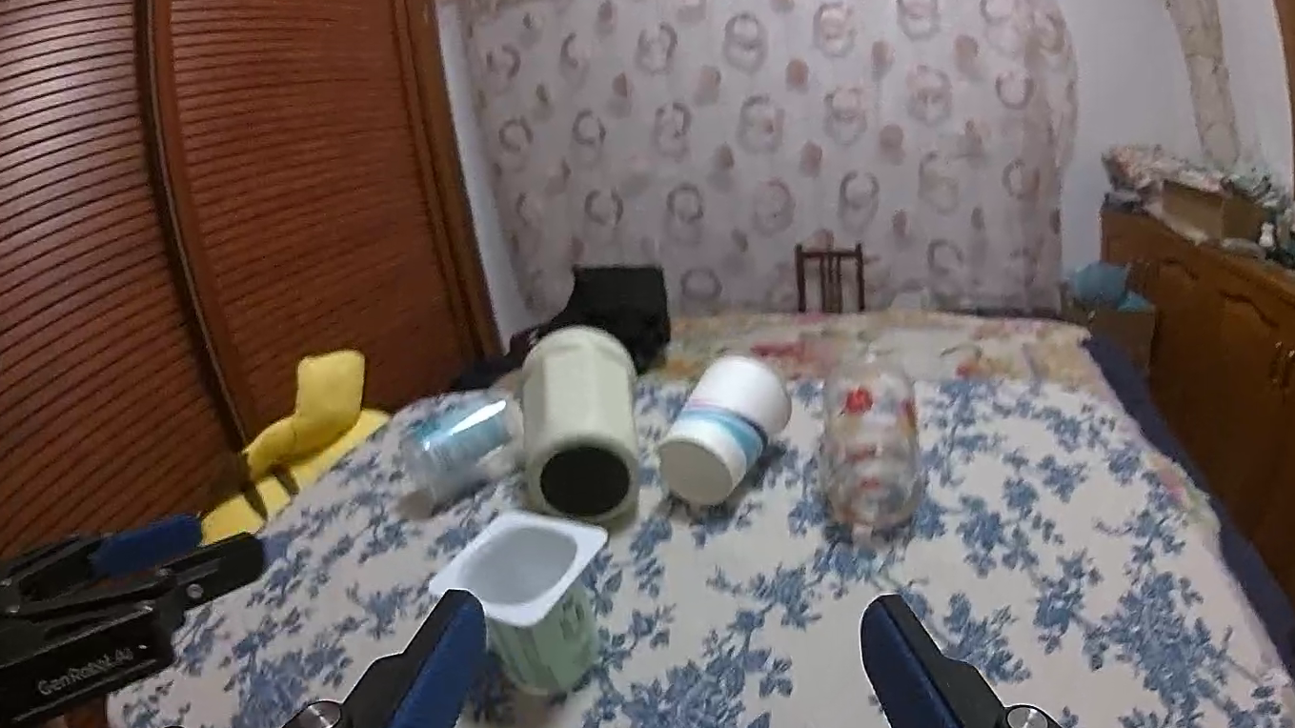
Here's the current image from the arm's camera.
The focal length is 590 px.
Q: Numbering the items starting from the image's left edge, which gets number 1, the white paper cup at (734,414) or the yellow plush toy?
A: The yellow plush toy
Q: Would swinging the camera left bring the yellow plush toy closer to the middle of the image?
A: Yes
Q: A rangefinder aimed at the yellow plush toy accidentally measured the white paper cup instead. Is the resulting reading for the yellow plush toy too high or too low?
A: Too low
